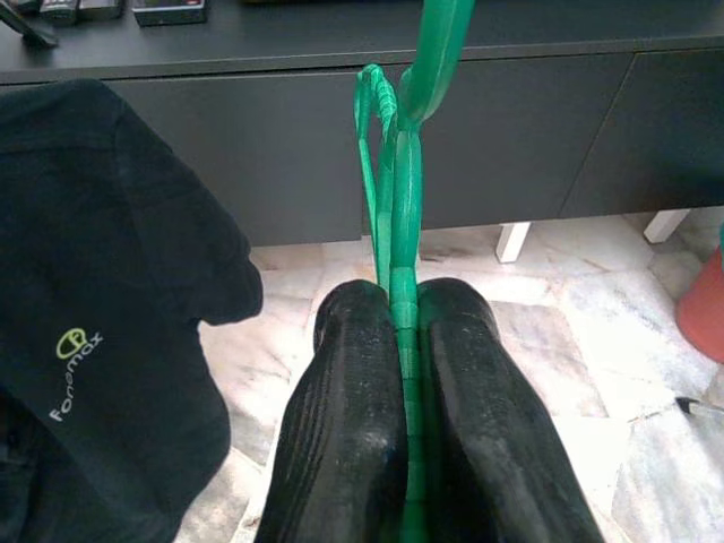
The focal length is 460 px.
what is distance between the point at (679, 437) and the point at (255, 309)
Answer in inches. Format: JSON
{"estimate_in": 32.6}
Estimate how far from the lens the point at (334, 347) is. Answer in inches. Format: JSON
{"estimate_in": 2.8}
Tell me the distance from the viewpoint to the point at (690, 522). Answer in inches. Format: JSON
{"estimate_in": 29.6}
